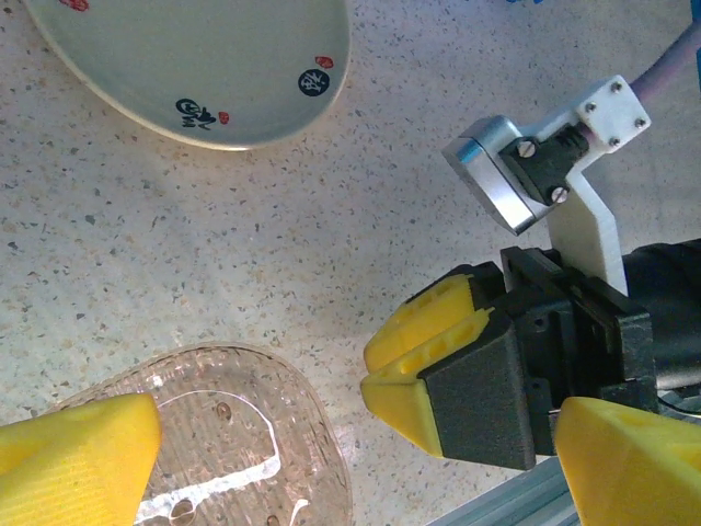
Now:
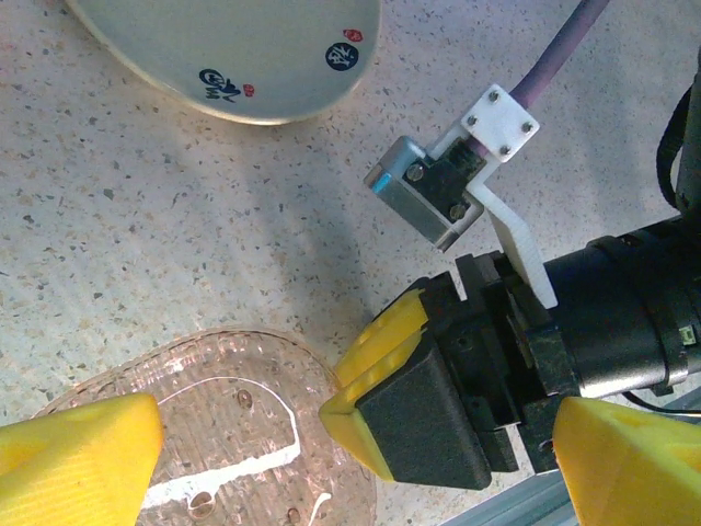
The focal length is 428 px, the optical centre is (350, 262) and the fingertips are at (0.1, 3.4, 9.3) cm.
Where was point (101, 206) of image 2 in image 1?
[83, 231]
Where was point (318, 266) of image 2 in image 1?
[294, 282]
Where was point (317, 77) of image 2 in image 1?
[290, 102]
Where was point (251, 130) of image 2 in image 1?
[227, 155]
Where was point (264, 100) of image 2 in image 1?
[239, 126]
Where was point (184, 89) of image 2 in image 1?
[161, 118]
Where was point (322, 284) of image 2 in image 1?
[298, 299]
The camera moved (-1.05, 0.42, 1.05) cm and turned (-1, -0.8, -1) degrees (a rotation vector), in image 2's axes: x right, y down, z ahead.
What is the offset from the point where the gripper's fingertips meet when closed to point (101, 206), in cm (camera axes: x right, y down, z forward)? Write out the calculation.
Match in image 1: (83, 231)
Lens distortion: small
With the camera's turn undone = (83, 231) rotated by (1, 0.8, 1) degrees = (91, 219)
Shift in y = 219 − 206 = 13 px
Pixels from centre = 219 − 262 = -43 px
Depth = (focal length × move down − pixels from centre × move ahead) ÷ shift = (428 × 0.42 − (-43) × 1.05) ÷ 13 = (179.76 − (-45.15)) ÷ 13 = 224.91 ÷ 13 = 17.3 cm
Right of the camera = (x − centre x) × depth ÷ focal length = (101 − 350) × 17.3 ÷ 428 = -10.1 cm
Down from the camera = (y − centre y) × depth ÷ focal length = (206 − 262) × 17.3 ÷ 428 = -2.3 cm
Offset = (right, down, depth) − fingertips = (-10.1, -2.3, 17.3) − (0.1, 3.4, 9.3) = (-10.2, -5.7, 8.0) cm
Between the fingers? no
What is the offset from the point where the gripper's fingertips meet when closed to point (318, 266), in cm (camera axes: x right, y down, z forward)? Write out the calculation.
Match in image 1: (294, 282)
Lens distortion: small
With the camera's turn undone = (294, 282) rotated by (1, 0.8, 1) degrees = (300, 274)
Shift in x = 300 − 318 = -18 px
Pixels from centre = 300 − 350 = -50 px
Depth = (focal length × move right − pixels from centre × move ahead) ÷ shift = (428 × (-1.05) − (-50) × 1.05) ÷ (-18) = (-449.4 − (-52.5)) ÷ (-18) = -396.9 ÷ (-18) = 22.0 cm
Right of the camera = (x − centre x) × depth ÷ focal length = (318 − 350) × 22.0 ÷ 428 = -1.6 cm
Down from the camera = (y − centre y) × depth ÷ focal length = (266 − 262) × 22.0 ÷ 428 = 0.2 cm
Offset = (right, down, depth) − fingertips = (-1.6, 0.2, 22.0) − (0.1, 3.4, 9.3) = (-1.7, -3.2, 12.7) cm
Between the fingers? no
